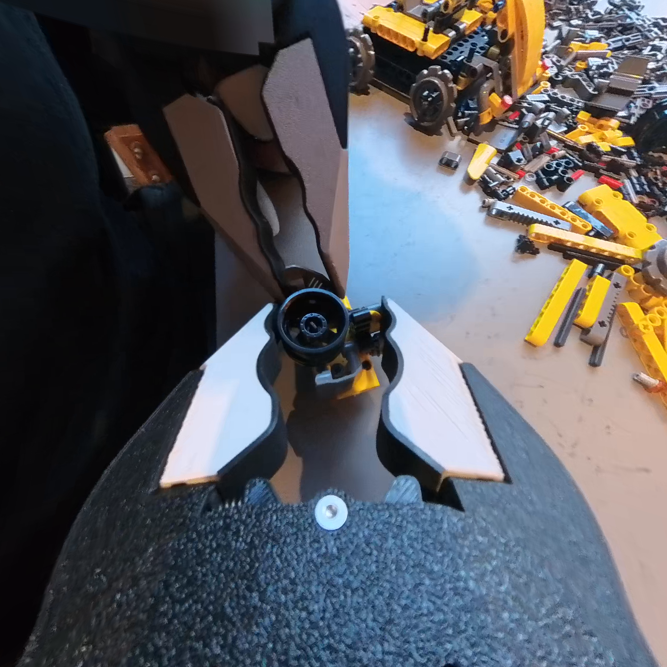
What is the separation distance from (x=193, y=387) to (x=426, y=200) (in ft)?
0.676

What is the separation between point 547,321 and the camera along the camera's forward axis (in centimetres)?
16.8

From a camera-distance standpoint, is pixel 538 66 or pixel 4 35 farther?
pixel 538 66

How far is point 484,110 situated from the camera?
216 millimetres

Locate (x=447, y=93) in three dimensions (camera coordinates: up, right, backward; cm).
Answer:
(18.0, 8.6, -20.9)

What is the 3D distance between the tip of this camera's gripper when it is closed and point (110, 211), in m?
0.193

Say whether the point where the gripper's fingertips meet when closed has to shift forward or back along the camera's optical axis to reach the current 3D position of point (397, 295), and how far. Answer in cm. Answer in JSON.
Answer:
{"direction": "forward", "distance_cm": 3.0}

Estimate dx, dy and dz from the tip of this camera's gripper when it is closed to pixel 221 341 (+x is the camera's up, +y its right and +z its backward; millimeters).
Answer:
(-19, -68, -18)

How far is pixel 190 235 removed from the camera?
0.315 metres

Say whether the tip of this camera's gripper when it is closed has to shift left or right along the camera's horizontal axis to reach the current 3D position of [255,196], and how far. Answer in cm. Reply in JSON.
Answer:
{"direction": "left", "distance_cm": 3.8}

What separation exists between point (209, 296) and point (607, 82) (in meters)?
0.392

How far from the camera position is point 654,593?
12.6cm

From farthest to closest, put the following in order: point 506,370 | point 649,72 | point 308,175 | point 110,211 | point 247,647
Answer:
point 649,72 > point 110,211 > point 506,370 > point 308,175 > point 247,647

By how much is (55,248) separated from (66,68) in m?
0.203

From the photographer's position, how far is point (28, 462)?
0.445 feet

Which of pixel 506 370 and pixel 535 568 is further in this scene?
pixel 506 370

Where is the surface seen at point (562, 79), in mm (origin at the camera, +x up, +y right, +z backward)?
(235, 212, -258)

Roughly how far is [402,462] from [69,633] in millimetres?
64

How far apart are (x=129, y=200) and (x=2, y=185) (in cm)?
27.3

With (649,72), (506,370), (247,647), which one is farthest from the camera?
(649,72)

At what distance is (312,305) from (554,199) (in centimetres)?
21.5

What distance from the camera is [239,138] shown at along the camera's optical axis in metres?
0.124

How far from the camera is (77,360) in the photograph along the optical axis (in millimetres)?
154

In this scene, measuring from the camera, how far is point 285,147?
0.118 metres

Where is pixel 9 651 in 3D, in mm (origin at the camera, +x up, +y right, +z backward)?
(-202, -206, -178)

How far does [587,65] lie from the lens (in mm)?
257

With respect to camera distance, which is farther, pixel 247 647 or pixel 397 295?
pixel 397 295
